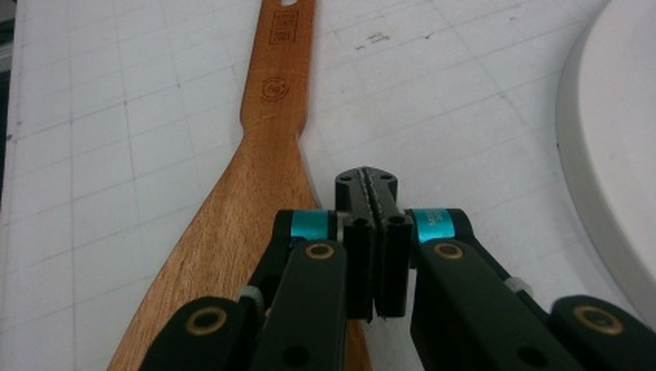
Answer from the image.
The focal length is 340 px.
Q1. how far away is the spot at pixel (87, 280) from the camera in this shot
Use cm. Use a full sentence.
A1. Looking through the camera, the spot at pixel (87, 280) is about 11.0 centimetres away.

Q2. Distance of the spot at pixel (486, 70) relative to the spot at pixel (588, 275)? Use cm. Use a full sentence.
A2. The straight-line distance between the spot at pixel (588, 275) and the spot at pixel (486, 70) is 8.1 centimetres.

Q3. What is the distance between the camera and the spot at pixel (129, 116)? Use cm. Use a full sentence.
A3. The distance from the camera to the spot at pixel (129, 116) is 14.0 centimetres.

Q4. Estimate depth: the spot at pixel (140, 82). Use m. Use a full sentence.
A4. The camera sees the spot at pixel (140, 82) at a depth of 0.147 metres.

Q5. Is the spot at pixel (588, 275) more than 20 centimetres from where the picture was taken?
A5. No

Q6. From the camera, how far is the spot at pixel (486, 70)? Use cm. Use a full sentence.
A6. Seen from the camera, the spot at pixel (486, 70) lies at a depth of 13.2 centimetres.

